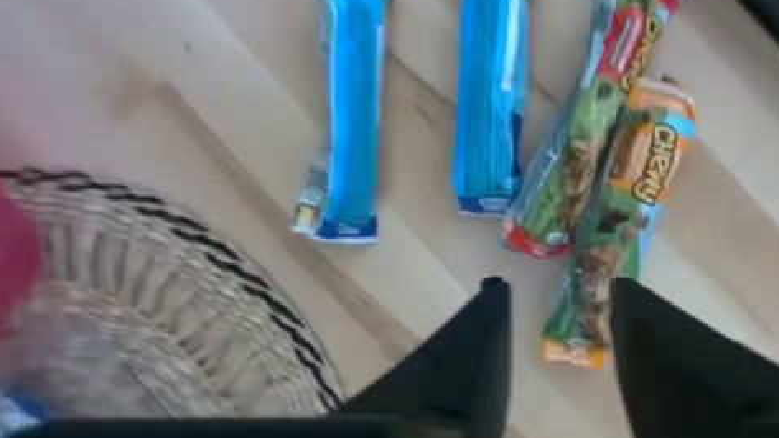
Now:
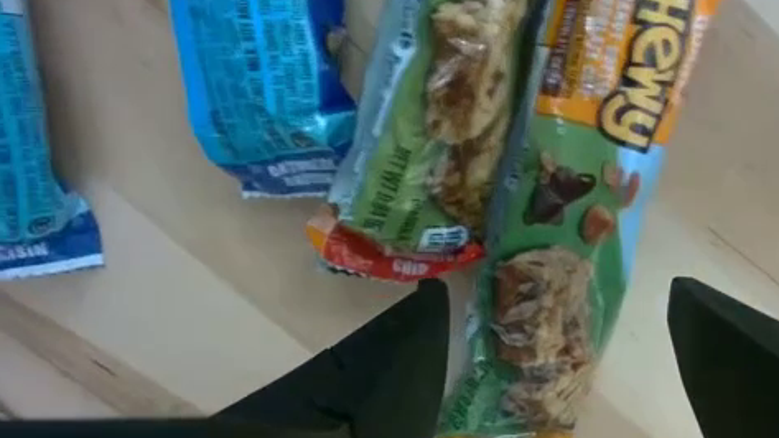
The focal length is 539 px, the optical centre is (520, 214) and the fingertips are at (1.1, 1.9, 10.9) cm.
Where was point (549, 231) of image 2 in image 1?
[607, 237]
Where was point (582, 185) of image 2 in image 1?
[624, 217]
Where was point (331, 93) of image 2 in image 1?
[515, 168]
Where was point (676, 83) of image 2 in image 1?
[667, 178]
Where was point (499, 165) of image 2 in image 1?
[588, 206]
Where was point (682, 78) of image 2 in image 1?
[669, 176]
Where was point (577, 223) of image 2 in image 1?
[620, 234]
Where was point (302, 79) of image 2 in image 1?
[505, 161]
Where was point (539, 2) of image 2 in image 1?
[611, 140]
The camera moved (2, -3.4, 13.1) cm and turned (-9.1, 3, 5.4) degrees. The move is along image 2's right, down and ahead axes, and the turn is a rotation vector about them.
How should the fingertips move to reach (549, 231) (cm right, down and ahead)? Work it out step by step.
Match in image 1: (607, 237)
Lens distortion: small
Without the rotation = (607, 237) rotated by (9.1, -3, -5.4) degrees = (576, 144)
Shift in y = 144 - 231 = -87 px
Pixels from centre = 144 - 214 = -70 px
Depth = (focal length * move down - pixels from centre * move ahead) / shift = (539 * (-3.4) - (-70) * 13.1) / (-87) = (-1832.6 - (-917)) / (-87) = -915.6 / (-87) = 10.5 cm
Right of the camera = (x - centre x) * depth / focal length = (549 - 520) * 10.5 / 539 = 0.6 cm
Down from the camera = (y - centre y) * depth / focal length = (231 - 214) * 10.5 / 539 = 0.3 cm
From the fingertips = (right, down, depth) - fingertips = (0.6, 0.3, 10.5) - (1.1, 1.9, 10.9) = (-0.5, -1.6, -0.4) cm
Between the fingers? maybe
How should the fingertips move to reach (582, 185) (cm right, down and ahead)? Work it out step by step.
Match in image 1: (624, 217)
Lens distortion: small
Without the rotation = (624, 217) rotated by (9.1, -3, -5.4) degrees = (592, 123)
Shift in y = 123 - 185 = -62 px
Pixels from centre = 123 - 214 = -91 px
Depth = (focal length * move down - pixels from centre * move ahead) / shift = (539 * (-3.4) - (-91) * 13.1) / (-62) = (-1832.6 - (-1192.1)) / (-62) = -640.5 / (-62) = 10.3 cm
Right of the camera = (x - centre x) * depth / focal length = (582 - 520) * 10.3 / 539 = 1.2 cm
Down from the camera = (y - centre y) * depth / focal length = (185 - 214) * 10.3 / 539 = -0.6 cm
From the fingertips = (right, down, depth) - fingertips = (1.2, -0.6, 10.3) - (1.1, 1.9, 10.9) = (0.1, -2.5, -0.6) cm
Between the fingers? no
